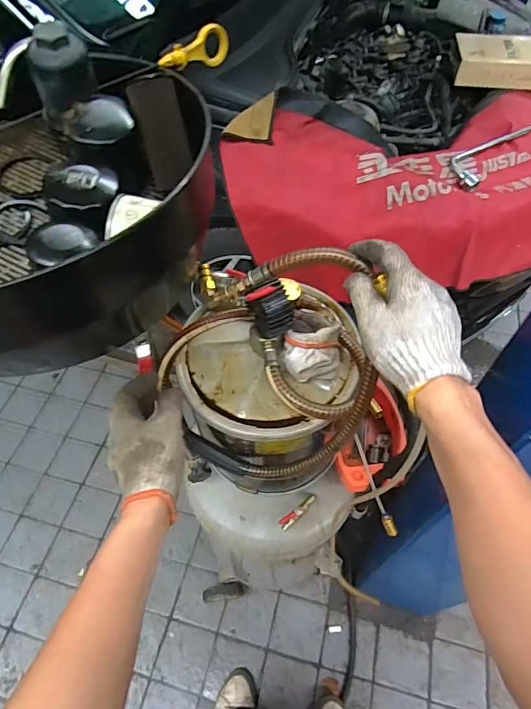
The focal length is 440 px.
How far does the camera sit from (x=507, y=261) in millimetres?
1106

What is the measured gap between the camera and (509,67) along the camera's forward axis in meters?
1.134

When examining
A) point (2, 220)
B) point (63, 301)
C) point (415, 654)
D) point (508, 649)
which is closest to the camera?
point (508, 649)

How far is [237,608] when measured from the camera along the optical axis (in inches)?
51.96

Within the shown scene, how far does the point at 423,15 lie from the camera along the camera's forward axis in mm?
1292

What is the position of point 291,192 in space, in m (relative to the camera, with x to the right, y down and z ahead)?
(0.057, -0.362, 0.982)

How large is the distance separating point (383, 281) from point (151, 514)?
314 mm

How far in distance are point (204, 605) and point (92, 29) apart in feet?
4.994

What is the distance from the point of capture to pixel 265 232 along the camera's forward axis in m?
1.030

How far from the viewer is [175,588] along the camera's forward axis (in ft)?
4.466

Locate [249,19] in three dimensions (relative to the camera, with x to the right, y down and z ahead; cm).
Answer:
(-3.7, -78.5, 102.9)

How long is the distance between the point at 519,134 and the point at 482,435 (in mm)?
1080

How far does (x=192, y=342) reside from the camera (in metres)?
0.595

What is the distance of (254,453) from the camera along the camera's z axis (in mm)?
572

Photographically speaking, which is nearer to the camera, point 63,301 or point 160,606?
point 63,301

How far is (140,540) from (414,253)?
0.853 meters

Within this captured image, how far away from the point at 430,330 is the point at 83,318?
318mm

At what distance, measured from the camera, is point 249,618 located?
1.300 metres

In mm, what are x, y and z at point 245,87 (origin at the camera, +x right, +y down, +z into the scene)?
(-48, -630, 1037)

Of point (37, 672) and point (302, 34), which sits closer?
point (37, 672)

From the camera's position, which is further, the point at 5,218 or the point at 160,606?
the point at 160,606

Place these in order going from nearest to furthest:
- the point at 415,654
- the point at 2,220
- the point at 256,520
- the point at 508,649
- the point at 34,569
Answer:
the point at 508,649, the point at 2,220, the point at 256,520, the point at 415,654, the point at 34,569

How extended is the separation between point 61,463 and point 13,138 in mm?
1330
